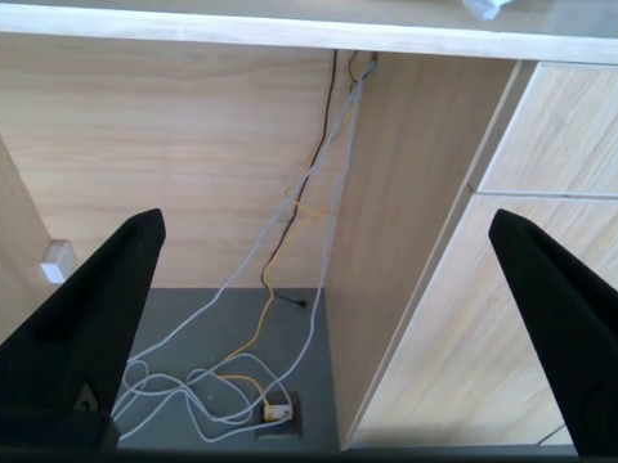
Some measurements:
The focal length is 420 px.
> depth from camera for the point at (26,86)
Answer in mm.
829
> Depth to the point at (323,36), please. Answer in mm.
304
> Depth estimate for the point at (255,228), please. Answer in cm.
111.5
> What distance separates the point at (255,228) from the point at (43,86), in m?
0.544
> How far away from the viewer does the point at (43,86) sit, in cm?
83.1
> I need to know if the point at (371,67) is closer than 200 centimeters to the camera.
Yep.
